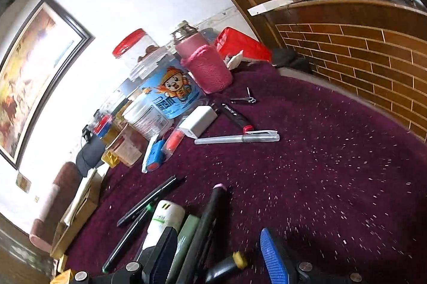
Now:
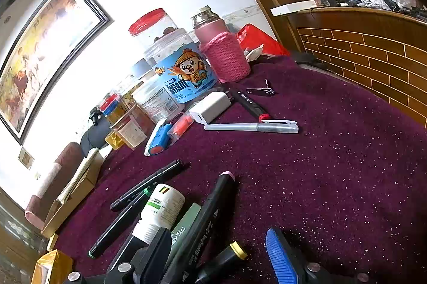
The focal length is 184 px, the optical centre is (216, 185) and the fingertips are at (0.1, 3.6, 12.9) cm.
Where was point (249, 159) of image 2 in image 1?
[238, 170]
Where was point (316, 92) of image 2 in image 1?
[293, 99]
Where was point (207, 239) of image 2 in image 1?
[209, 245]
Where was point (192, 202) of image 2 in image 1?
[191, 214]
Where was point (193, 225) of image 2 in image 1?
[195, 234]
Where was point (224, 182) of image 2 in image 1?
[218, 195]
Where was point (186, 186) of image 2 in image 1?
[185, 199]
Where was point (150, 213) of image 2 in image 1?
[156, 229]
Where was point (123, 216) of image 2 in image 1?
[131, 232]
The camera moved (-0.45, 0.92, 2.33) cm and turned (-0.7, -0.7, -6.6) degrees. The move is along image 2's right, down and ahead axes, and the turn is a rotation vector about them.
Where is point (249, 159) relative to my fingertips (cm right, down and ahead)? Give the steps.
In image 1: (238, 170)
Lens distortion: small
With the camera's turn undone = (238, 170) rotated by (0.7, 0.7, 6.6) degrees = (242, 170)
Shift in y = 170 - 159 = 11 px
Pixels from centre = 170 - 185 = -15 px
Depth = (focal length × move down - pixels from centre × move ahead) / shift = (184 × 0.92 - (-15) × 2.33) / 11 = (169.28 - (-34.95)) / 11 = 204.23 / 11 = 18.6 cm
Right of the camera = (x - centre x) × depth / focal length = (249 - 216) × 18.6 / 184 = 3.3 cm
Down from the camera = (y - centre y) × depth / focal length = (159 - 185) × 18.6 / 184 = -2.6 cm
From the fingertips = (right, down, depth) - fingertips = (3.3, -2.6, 18.6) - (0.1, 3.6, 12.9) = (3.2, -6.2, 5.7) cm
If I closed now, would that point be between the fingertips? no
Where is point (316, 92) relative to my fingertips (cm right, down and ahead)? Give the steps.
In image 1: (293, 99)
Lens distortion: too large to triangulate
Depth ≈ 16.8 cm
Right of the camera ≈ 11.3 cm
Down from the camera ≈ -10.6 cm
From the fingertips = (right, down, depth) - fingertips = (11.3, -10.6, 16.8) - (0.1, 3.6, 12.9) = (11.2, -14.2, 3.9) cm
If I closed now, would that point be between the fingertips? no
